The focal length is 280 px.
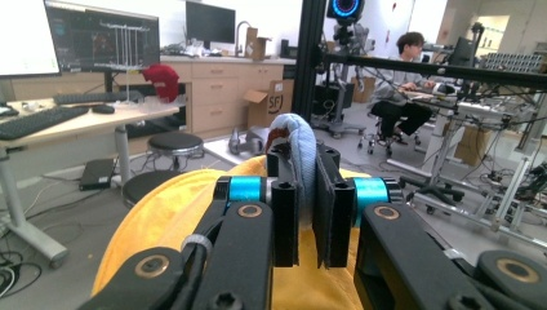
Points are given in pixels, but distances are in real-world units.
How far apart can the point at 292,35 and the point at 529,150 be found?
10.180ft

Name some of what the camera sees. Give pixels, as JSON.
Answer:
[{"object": "orange hat", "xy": [174, 213]}]

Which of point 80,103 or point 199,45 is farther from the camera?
point 199,45

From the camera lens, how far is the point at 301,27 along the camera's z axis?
1267mm

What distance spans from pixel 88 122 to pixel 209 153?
4.834 feet

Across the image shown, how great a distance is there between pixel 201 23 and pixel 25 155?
2197mm

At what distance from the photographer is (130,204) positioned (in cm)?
107.9

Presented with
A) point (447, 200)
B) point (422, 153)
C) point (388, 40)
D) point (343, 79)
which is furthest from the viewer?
point (388, 40)

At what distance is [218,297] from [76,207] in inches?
81.70

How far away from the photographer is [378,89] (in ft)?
9.60

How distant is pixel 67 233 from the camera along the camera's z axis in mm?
1490

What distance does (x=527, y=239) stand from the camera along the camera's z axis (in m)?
1.77

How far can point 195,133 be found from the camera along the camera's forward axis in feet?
9.58

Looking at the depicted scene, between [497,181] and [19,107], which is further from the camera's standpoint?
[497,181]

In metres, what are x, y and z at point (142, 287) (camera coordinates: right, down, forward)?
(-0.024, 0.024, 0.051)

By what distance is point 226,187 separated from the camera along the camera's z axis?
0.09m

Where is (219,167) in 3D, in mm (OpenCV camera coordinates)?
(-465, 108, 2419)

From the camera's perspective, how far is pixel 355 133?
12.357ft
